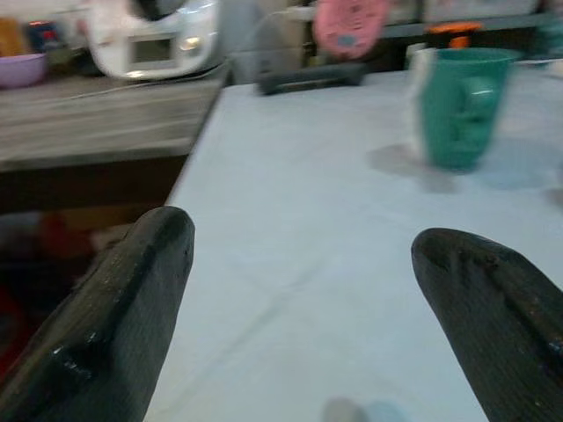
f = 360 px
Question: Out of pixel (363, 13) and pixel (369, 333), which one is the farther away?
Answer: pixel (363, 13)

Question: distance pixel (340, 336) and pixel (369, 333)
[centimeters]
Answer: 1.5

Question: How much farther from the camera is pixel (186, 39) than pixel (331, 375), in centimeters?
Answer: 61.2

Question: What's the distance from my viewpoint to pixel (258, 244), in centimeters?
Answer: 25.7

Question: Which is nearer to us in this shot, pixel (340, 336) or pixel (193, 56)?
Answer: pixel (340, 336)

